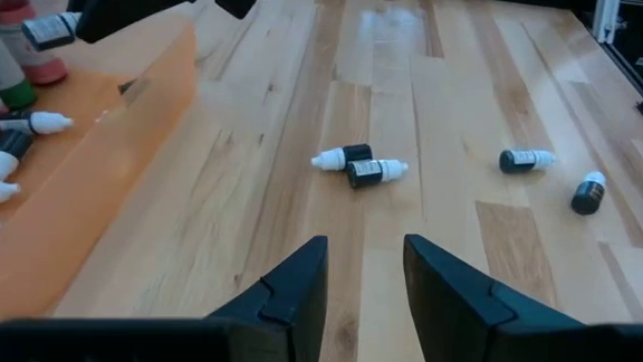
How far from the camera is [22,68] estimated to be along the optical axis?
33.1 centimetres

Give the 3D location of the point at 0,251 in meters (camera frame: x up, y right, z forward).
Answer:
(-0.033, -0.150, 0.173)

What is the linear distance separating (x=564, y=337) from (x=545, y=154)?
12.34 inches

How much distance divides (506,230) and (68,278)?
296 millimetres

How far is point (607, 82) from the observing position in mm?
428

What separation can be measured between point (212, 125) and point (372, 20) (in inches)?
11.44

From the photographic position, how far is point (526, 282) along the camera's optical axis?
0.237 metres

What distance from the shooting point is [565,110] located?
1.248ft

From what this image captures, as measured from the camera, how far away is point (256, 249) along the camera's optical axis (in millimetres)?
244

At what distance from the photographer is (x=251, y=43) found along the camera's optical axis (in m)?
0.433

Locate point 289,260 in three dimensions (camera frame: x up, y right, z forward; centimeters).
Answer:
(-1.9, -0.7, 8.5)

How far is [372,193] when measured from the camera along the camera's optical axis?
0.283 meters

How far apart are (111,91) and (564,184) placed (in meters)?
0.422

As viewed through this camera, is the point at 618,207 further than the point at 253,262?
Yes

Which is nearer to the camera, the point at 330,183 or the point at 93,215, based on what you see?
the point at 93,215

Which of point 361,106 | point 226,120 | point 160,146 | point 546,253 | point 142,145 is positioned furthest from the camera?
point 361,106

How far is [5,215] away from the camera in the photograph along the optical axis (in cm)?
24.9

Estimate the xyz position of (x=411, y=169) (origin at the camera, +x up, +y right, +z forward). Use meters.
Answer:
(0.010, 0.076, 0.305)

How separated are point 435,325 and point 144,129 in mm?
260

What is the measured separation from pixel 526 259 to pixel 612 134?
0.212m

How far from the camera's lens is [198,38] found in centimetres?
43.1

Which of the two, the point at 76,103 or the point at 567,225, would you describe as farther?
the point at 76,103

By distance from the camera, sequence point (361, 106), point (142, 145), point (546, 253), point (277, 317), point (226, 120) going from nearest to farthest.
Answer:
point (277, 317), point (546, 253), point (142, 145), point (226, 120), point (361, 106)
